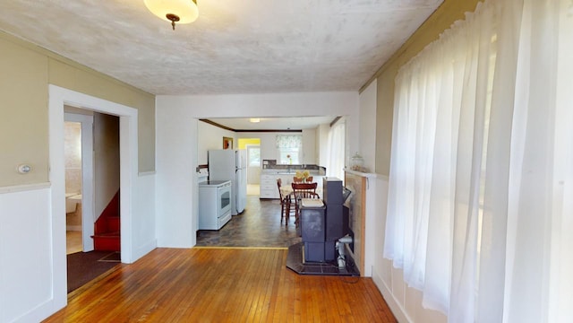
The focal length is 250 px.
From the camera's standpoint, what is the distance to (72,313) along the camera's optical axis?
2248 millimetres

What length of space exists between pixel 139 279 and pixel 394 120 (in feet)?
10.6

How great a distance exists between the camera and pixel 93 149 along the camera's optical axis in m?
3.74

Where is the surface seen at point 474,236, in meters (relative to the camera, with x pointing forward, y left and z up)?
(1.09, -0.83, -0.33)

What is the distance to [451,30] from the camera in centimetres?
135

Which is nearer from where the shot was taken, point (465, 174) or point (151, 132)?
point (465, 174)

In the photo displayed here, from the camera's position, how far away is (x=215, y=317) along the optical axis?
2.22m

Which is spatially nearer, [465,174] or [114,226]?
[465,174]

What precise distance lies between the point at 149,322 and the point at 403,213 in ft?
7.64

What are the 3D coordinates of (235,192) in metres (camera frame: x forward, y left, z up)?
(5.84, 1.19, -0.73)

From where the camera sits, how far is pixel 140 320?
85.4 inches

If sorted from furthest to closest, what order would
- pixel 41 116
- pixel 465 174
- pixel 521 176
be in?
pixel 41 116
pixel 465 174
pixel 521 176

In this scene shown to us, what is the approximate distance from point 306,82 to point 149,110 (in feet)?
7.73

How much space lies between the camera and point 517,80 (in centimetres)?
90

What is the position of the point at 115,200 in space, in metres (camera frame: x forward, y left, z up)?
(4.01, 2.76, -0.63)

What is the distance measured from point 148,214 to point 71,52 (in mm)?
2268

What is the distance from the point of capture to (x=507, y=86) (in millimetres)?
922

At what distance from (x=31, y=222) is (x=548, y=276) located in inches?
127

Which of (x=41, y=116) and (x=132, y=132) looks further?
(x=132, y=132)

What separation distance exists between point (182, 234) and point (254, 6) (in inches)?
134

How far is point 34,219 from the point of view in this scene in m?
2.10

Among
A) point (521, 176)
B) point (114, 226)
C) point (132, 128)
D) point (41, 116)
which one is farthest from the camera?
point (114, 226)

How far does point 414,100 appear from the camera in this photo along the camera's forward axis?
1814 millimetres
